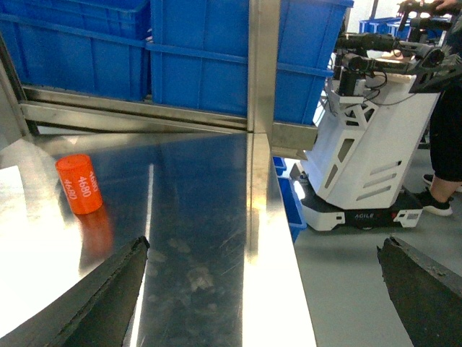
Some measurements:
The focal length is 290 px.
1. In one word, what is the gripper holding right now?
Nothing
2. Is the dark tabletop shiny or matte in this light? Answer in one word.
Shiny
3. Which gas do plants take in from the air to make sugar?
Carbon dioxide
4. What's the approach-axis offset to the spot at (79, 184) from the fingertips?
Something like 0.284 metres.
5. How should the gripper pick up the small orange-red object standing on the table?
Close the jaws gently around its sides and lift it straight up.
